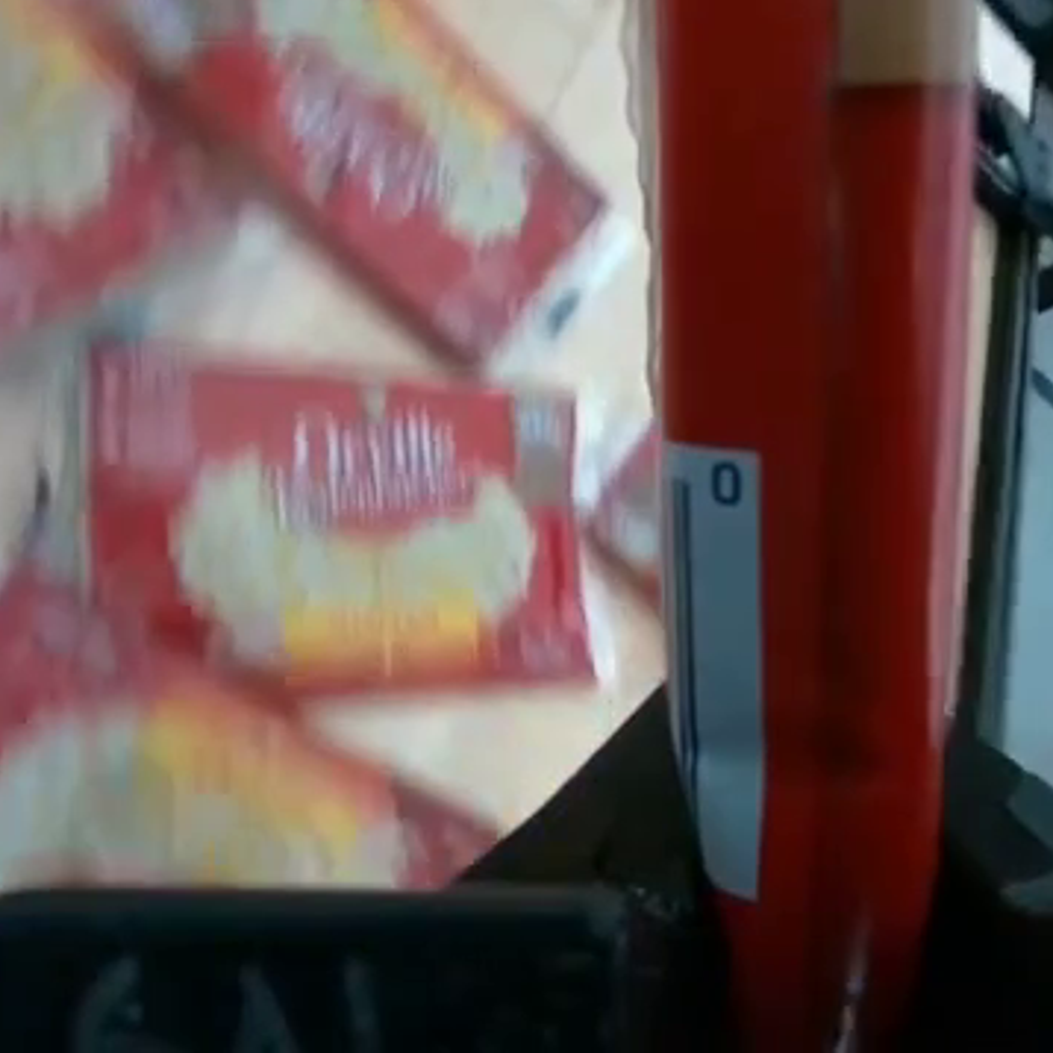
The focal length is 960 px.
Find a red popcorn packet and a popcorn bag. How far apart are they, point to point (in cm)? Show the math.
Red popcorn packet: pixel (330, 519), depth ~ 28.8 cm
Popcorn bag: pixel (77, 763), depth ~ 23.1 cm
Offset in the image plane ~ 7.3 cm
Depth offset = 28.8 - 23.1 = 5.7 cm
Distance = sqrt(offset in the image plane**2 + depth offset**2) = sqrt(7.3**2 + 5.7**2) = 9.3 cm
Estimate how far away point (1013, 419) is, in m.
0.56
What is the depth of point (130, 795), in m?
0.24
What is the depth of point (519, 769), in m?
0.33
